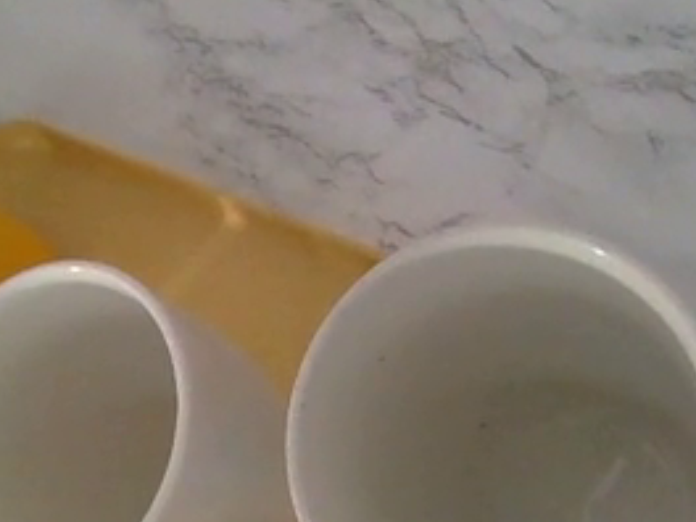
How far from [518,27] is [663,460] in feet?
0.490

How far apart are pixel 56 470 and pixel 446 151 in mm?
158

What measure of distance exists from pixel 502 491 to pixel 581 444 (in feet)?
0.081

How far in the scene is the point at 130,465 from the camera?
0.312 meters

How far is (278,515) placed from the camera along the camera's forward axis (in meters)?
0.275

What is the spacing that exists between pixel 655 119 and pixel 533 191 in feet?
0.134

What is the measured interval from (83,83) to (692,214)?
0.791 feet

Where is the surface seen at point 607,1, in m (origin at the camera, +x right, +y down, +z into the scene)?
(0.082, -0.083, 0.339)

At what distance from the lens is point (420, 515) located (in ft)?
0.820

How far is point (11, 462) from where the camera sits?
0.269 meters

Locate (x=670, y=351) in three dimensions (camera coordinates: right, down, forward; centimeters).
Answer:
(6.2, 1.8, 20.8)

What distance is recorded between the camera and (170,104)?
394 mm

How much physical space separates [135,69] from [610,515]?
24.6 cm

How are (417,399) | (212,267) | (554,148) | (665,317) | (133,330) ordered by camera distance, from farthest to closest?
1. (212,267)
2. (554,148)
3. (133,330)
4. (417,399)
5. (665,317)

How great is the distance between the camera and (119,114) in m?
0.402

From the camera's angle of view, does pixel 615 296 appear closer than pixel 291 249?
Yes

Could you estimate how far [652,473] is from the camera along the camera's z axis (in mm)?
274

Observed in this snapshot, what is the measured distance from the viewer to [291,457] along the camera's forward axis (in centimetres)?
20.7

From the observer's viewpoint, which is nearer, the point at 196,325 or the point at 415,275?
the point at 415,275

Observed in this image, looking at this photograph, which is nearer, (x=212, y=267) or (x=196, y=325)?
(x=196, y=325)

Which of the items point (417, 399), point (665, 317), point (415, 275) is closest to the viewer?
point (665, 317)

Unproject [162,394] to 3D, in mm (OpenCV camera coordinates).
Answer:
(-56, 40, 307)

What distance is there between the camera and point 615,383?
26.4cm
